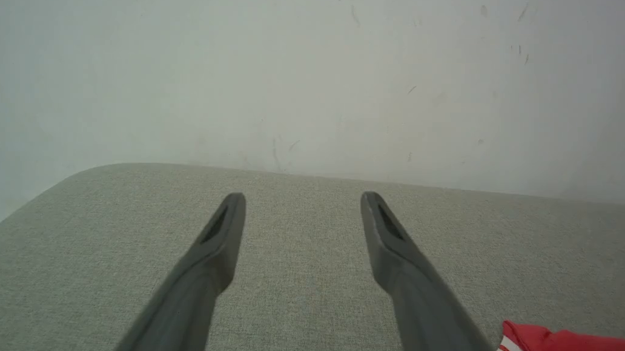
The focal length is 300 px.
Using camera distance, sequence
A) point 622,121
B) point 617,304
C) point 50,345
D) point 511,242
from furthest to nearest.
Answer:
point 622,121 → point 511,242 → point 617,304 → point 50,345

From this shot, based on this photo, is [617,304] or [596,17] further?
[596,17]

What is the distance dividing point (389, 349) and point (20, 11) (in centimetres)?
73.6

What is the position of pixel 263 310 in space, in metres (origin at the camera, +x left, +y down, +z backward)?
(0.038, 0.104, -0.234)

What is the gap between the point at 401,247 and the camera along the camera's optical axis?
7.8cm

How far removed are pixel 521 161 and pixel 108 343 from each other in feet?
2.218

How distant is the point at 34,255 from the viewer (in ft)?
0.917

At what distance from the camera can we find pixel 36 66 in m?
0.522

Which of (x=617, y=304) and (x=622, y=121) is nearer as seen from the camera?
(x=617, y=304)

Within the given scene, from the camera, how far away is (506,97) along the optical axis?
51.1cm

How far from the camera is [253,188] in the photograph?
0.403m

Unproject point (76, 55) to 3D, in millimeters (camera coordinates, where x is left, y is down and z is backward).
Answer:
(424, -215, -508)

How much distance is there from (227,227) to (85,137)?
2.234ft

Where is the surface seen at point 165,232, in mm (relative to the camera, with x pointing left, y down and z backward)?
(151, 59, -309)

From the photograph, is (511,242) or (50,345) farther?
(511,242)

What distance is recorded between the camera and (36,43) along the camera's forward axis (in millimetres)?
500

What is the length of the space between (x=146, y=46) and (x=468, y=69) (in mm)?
552

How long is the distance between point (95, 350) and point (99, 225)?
15.9 centimetres

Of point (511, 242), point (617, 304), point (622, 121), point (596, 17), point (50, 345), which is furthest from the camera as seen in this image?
point (622, 121)

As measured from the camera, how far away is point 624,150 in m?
0.550

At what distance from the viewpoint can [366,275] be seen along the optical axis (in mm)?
270

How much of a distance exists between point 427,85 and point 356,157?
18.3 centimetres

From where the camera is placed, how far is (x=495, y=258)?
0.977ft
